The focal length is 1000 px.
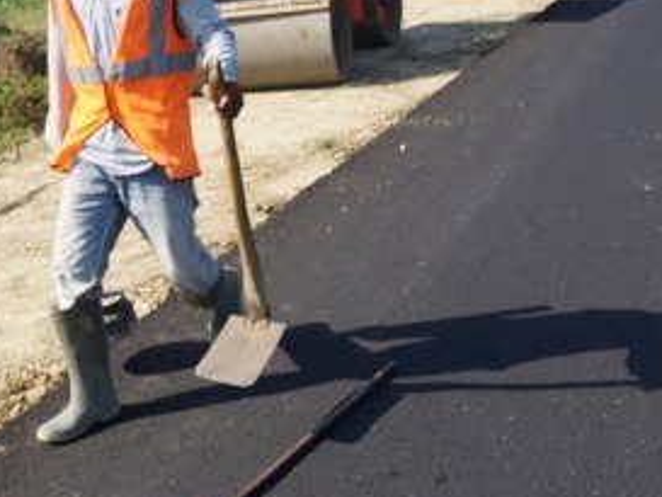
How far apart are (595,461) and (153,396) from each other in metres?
1.62

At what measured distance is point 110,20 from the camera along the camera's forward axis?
3315mm

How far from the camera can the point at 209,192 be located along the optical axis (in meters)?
6.15

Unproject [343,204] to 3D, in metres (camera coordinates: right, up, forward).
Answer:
(0.06, 0.25, 5.76)

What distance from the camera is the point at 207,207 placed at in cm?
590

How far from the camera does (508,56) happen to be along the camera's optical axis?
9603 millimetres

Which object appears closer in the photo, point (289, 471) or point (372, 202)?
point (289, 471)

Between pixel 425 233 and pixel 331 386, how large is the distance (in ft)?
5.40

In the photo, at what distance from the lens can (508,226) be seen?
5.24 metres

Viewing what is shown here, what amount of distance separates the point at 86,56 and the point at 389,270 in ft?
6.51

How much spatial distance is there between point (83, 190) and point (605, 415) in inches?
76.9

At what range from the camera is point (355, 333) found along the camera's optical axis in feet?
13.8

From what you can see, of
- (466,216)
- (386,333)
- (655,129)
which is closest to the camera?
(386,333)

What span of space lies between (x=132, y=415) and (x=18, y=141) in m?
4.57

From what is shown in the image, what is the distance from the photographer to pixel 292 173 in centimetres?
648

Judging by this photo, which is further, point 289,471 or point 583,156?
point 583,156

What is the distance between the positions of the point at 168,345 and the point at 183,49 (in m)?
1.37

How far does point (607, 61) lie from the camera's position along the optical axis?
29.4 ft

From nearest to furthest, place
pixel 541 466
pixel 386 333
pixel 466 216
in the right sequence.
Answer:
pixel 541 466, pixel 386 333, pixel 466 216

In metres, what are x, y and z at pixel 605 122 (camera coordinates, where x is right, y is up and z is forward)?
(1.88, 0.87, 7.04)

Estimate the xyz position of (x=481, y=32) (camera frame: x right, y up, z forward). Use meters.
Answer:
(1.64, 2.38, 11.07)

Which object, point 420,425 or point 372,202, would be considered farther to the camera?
point 372,202

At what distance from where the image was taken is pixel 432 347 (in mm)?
4032
